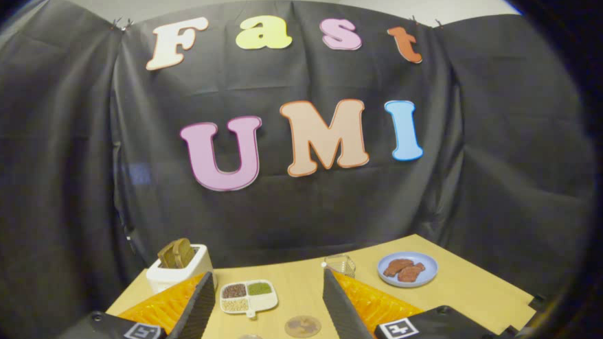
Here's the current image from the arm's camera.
Operator: What is the true 3D distance from the round coaster at x=303, y=326 to the surface at x=408, y=206 in inches? Answer in a sentence.
Robot: The segment joining the round coaster at x=303, y=326 and the surface at x=408, y=206 has a length of 32.0 in.
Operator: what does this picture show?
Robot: It shows a gripper's view of a table with food-like items and dishes, in front of a black curtain decorated with large colourful letters.
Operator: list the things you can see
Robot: Colourful letters on a black curtain, a white holder with brown slices, a sectioned dish, a clear glass container, a blue plate with brown food, flat round discs, a wooden table and two gripper fingers.
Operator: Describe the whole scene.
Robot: A light wood table stands in front of a black curtain with big colourful letters reading "Fast UMI". On the table are a white toaster-like holder with brown slices, a white sectioned dish, a clear glass container, a light blue plate with brown meat-like pieces, and flat round discs. Two orange and black gripper fingers with square tags reach in from the bottom.
